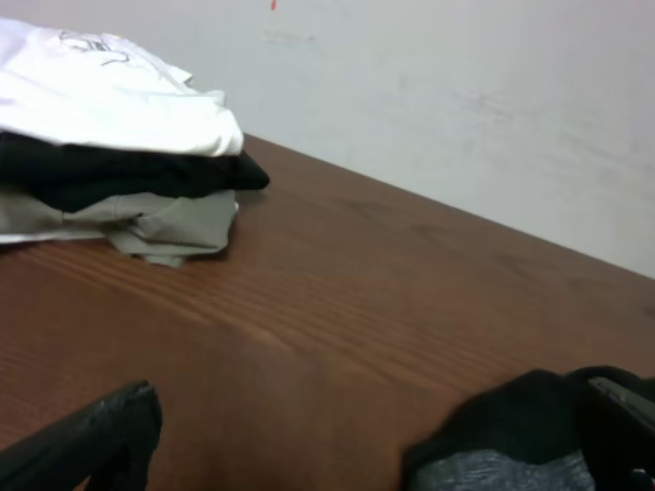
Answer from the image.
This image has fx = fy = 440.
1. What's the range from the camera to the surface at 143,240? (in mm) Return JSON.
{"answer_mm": 346}
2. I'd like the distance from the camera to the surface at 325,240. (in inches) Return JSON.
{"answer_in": 18}
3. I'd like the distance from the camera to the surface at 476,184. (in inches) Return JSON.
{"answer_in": 23}
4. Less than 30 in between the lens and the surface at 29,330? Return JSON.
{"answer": true}
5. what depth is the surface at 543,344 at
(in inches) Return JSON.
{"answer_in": 16}
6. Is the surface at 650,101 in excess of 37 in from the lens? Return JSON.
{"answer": false}
